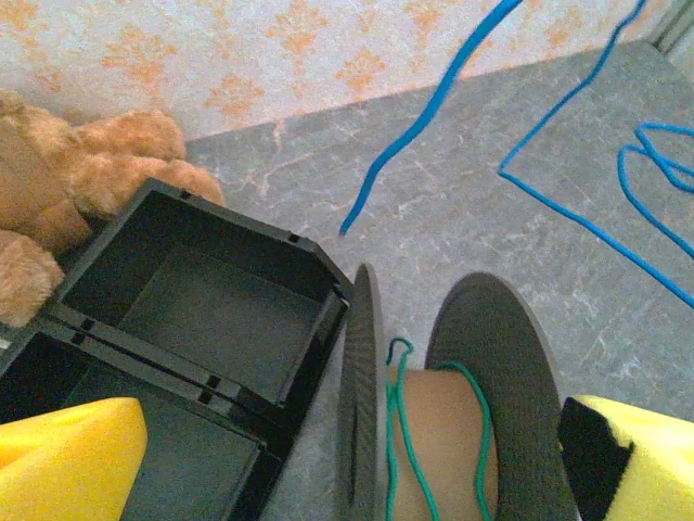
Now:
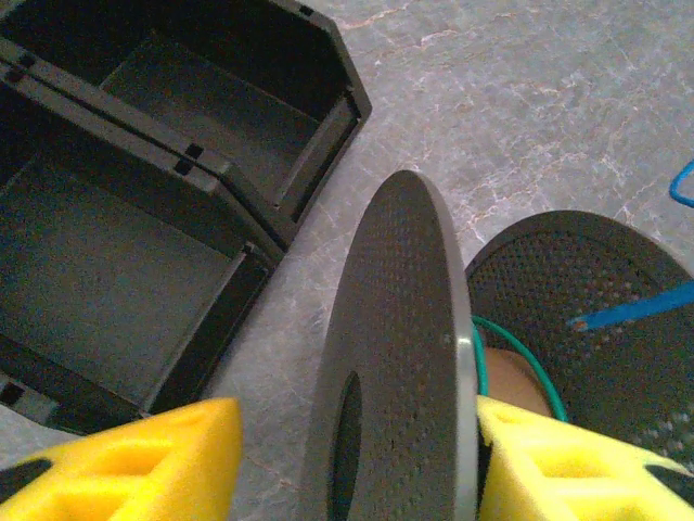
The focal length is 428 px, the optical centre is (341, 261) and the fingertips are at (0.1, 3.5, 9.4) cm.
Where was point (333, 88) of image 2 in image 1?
[323, 283]
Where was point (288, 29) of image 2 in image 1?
[281, 250]
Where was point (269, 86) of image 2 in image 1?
[272, 277]
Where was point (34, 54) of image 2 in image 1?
[93, 318]
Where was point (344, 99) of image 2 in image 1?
[333, 293]
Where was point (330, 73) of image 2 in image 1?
[319, 274]
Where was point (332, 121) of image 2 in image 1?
[326, 311]
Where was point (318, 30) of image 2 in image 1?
[304, 252]
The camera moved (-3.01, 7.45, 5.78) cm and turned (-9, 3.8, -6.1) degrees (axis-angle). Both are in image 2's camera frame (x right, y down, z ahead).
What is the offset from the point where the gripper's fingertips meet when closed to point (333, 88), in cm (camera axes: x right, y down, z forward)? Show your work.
In image 1: (323, 283)
Lens distortion: small
With the camera's turn undone = (323, 283) rotated by (9, -3.8, 6.1) degrees = (296, 212)
Shift in y = 212 - 88 = 124 px
Pixels from centre = 212 - 261 = -49 px
Depth = (focal length × move down - pixels from centre × move ahead) / shift = (428 × 7.45 - (-49) × 5.78) / 124 = (3188.6 - (-283.22)) / 124 = 3471.82 / 124 = 28.0 cm
Right of the camera = (x - centre x) × depth / focal length = (333 - 341) × 28.0 / 428 = -0.5 cm
Down from the camera = (y - centre y) × depth / focal length = (88 - 261) × 28.0 / 428 = -11.3 cm
Offset = (right, down, depth) - fingertips = (-0.5, -11.3, 28.0) - (0.1, 3.5, 9.4) = (-0.6, -14.8, 18.6) cm
Between the fingers? no
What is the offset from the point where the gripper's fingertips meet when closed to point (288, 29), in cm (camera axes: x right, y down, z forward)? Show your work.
In image 1: (281, 250)
Lens distortion: small
With the camera's turn undone = (281, 250) rotated by (9, -3.8, 6.1) degrees = (256, 173)
Shift in y = 173 - 29 = 144 px
Pixels from centre = 173 - 261 = -88 px
Depth = (focal length × move down - pixels from centre × move ahead) / shift = (428 × 7.45 - (-88) × 5.78) / 144 = (3188.6 - (-508.64)) / 144 = 3697.24 / 144 = 25.7 cm
Right of the camera = (x - centre x) × depth / focal length = (288 - 341) × 25.7 / 428 = -3.2 cm
Down from the camera = (y - centre y) × depth / focal length = (29 - 261) × 25.7 / 428 = -13.9 cm
Offset = (right, down, depth) - fingertips = (-3.2, -13.9, 25.7) - (0.1, 3.5, 9.4) = (-3.3, -17.4, 16.3) cm
Between the fingers? no
